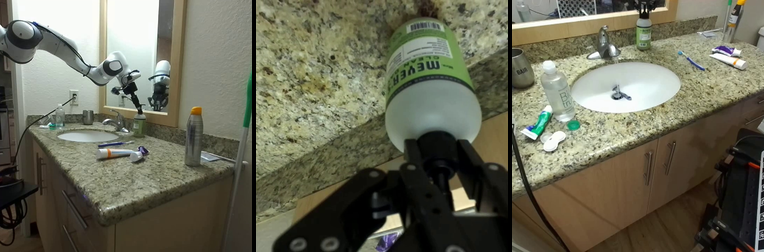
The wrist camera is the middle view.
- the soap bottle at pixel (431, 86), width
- 5.9 cm.
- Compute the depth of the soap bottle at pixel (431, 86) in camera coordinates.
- 16.3 cm.
